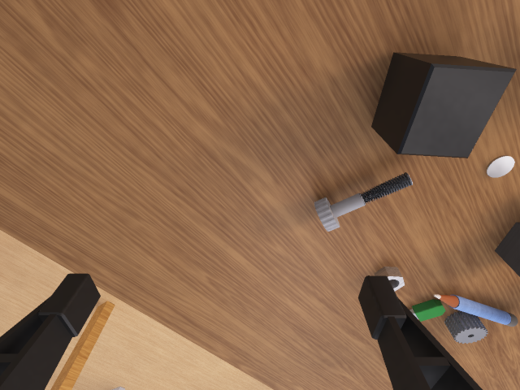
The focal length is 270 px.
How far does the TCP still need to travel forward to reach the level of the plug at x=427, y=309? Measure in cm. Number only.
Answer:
13.7
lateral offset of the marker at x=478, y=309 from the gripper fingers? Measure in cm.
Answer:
right 26.8
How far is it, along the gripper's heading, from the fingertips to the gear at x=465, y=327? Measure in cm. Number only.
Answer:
12.7
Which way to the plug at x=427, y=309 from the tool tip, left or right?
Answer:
right
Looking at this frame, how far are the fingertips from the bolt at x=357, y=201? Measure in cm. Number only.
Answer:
16.6
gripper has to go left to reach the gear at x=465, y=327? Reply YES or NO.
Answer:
NO
